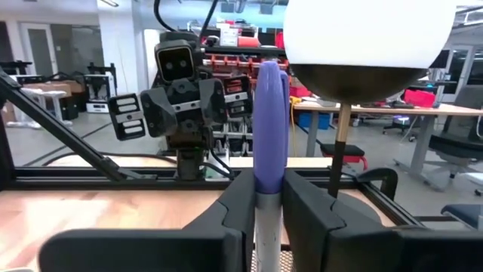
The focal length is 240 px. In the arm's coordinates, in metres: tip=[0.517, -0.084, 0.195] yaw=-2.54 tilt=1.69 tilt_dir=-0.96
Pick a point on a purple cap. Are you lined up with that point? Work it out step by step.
Purple cap: pixel (271, 128)
Where the gripper would land, going straight down: (266, 177)
Gap right in the picture ≈ 0.000 m
Gap up in the picture ≈ -0.013 m (measured in the arm's xy plane; from this camera angle, the point appears above the landing spot)
Picture right, in the arm's axes = (cos(yaw), sin(yaw)) = (cos(-2.54), sin(-2.54)) = (-0.824, -0.566)
Picture up, in the arm's axes = (-sin(yaw), cos(yaw)) = (0.566, -0.824)
Move = gap right · picture right + gap up · picture up = 0.000 · (-0.824, -0.566) + (-0.013) · (0.566, -0.824) = (-0.007, 0.011) m
Target = tip + move = (0.517, -0.084) + (-0.007, 0.011) = (0.510, -0.073) m
Length of the move = √((-0.007)² + 0.011²) = 0.013 m
Lined up (within 0.02 m)? 0.013 < 0.02, so yes
